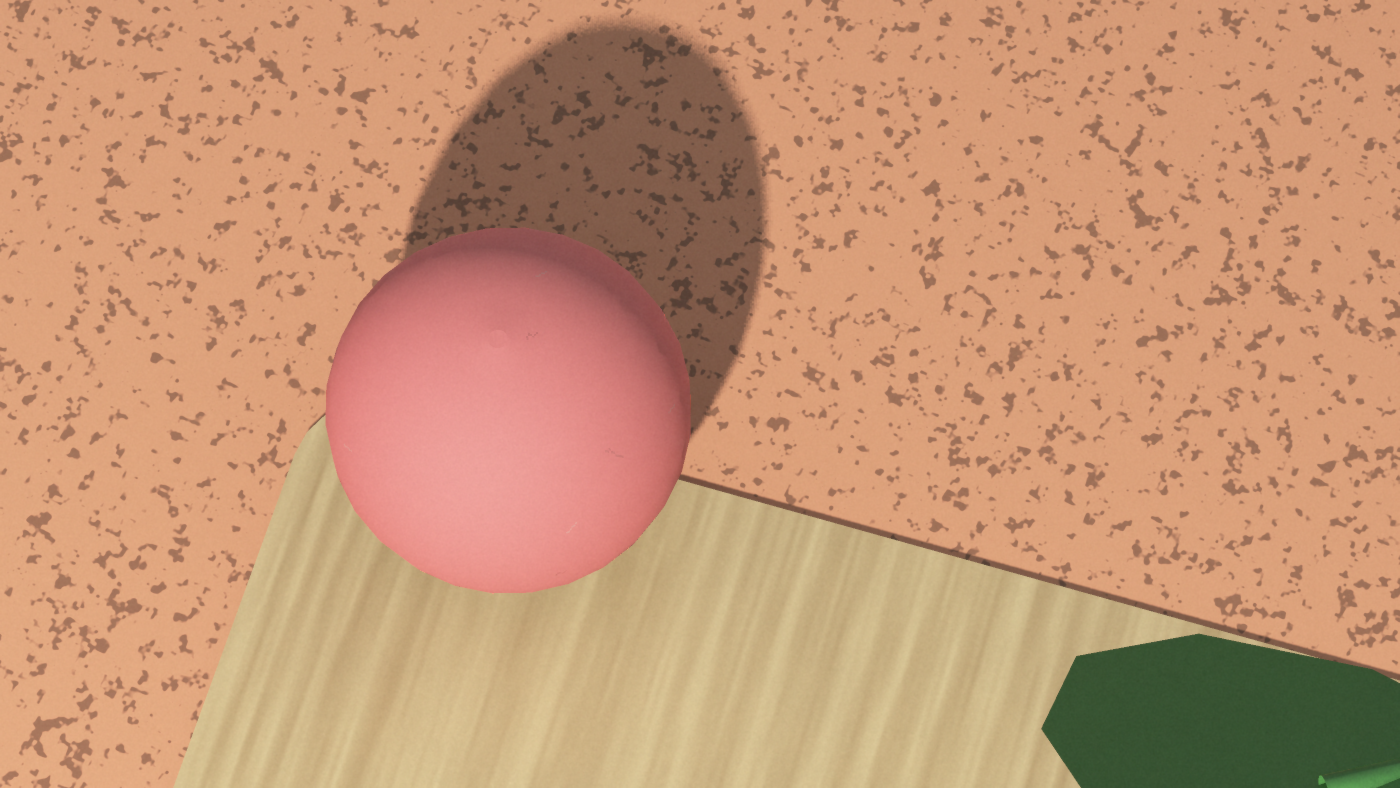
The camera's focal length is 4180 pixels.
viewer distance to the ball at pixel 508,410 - 621 millimeters.
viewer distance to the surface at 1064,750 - 433 millimeters.
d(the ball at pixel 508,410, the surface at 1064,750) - 202 millimeters.
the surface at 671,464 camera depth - 640 millimeters.
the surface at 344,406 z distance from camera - 635 millimeters.
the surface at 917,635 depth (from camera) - 664 millimeters.
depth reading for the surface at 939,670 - 662 millimeters.
